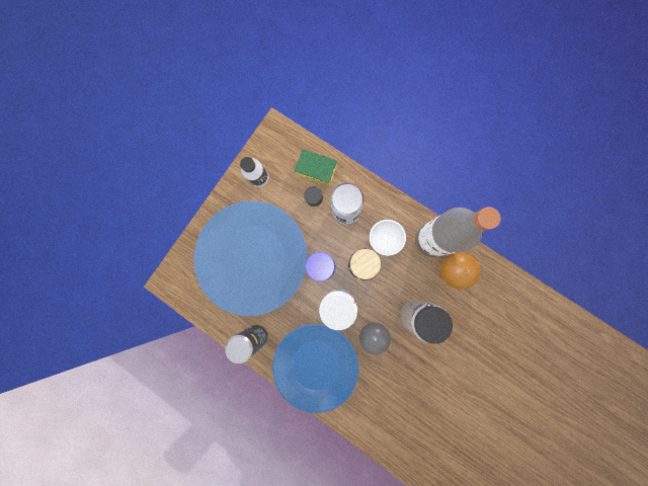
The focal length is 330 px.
- front-most of point (324, 430), the jar @ (365, 264): The jar @ (365, 264)
- the can @ (246, 343) distance from lens: 623 mm
- camera depth of the cylinder @ (313, 196): 746 mm
